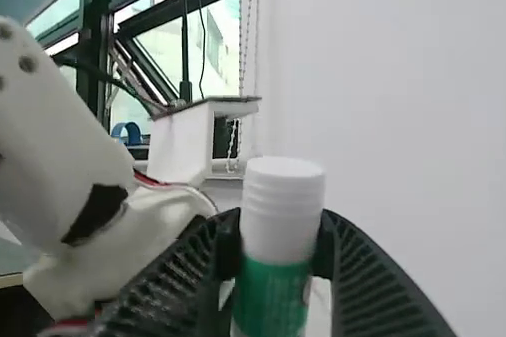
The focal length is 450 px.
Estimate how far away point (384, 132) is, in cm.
50.8
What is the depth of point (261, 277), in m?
0.114
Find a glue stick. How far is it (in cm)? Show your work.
Pixel: (282, 194)
Opposite edges: (242, 260), (309, 266)
Size in pixels = sqrt((309 - 242)^2 + (266 - 260)^2) = 67 px
Physical size: about 1.7 cm
Depth = focal length * physical size / size in pixels = 450 * 1.7 / 67 = 11.4 cm
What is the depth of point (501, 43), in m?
0.431
